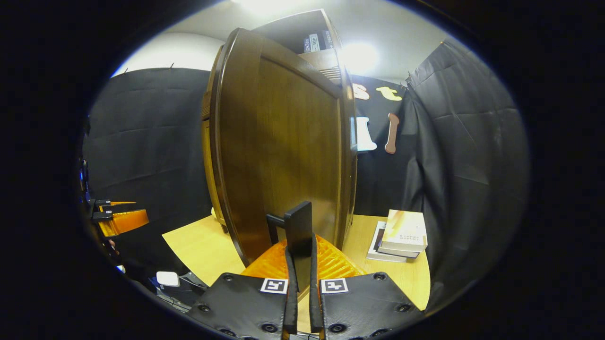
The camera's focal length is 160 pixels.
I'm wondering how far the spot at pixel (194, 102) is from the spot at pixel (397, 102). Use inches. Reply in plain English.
Measured in 3D, the distance from the spot at pixel (397, 102) to the spot at pixel (194, 102) is 69.7 in.
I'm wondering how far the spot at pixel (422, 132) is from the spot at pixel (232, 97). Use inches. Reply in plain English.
Measured in 3D, the distance from the spot at pixel (232, 97) to the spot at pixel (422, 132) is 46.9 in.
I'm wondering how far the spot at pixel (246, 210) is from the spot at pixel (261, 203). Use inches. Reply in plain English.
Measured in 3D, the distance from the spot at pixel (261, 203) to the spot at pixel (246, 210) is 0.7 in.
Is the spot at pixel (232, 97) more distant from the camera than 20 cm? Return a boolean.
False
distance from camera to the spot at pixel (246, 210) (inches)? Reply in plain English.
The distance from the camera to the spot at pixel (246, 210) is 4.4 in.
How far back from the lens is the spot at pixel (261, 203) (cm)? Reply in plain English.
The spot at pixel (261, 203) has a depth from the camera of 12.5 cm.
